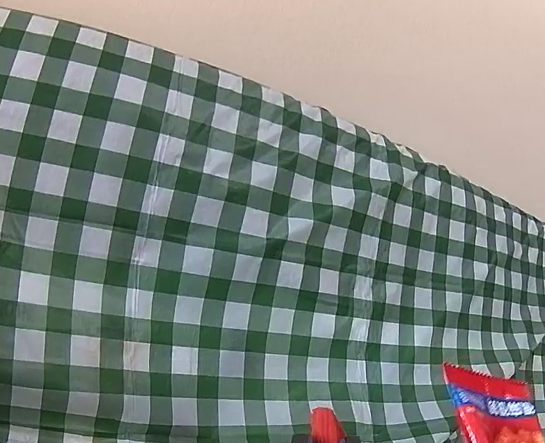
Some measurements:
Prompt: Depth of the spot at column 124, row 180 from the viewer? Measure in m.
Response: 0.565 meters.

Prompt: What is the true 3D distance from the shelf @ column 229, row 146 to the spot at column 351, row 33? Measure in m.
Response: I can't find the shelf in this picture.

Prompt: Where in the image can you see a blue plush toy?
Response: This photo doesn't show any blue plush toy.

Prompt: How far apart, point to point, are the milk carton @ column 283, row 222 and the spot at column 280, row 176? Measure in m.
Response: This photo doesn't show any milk carton.

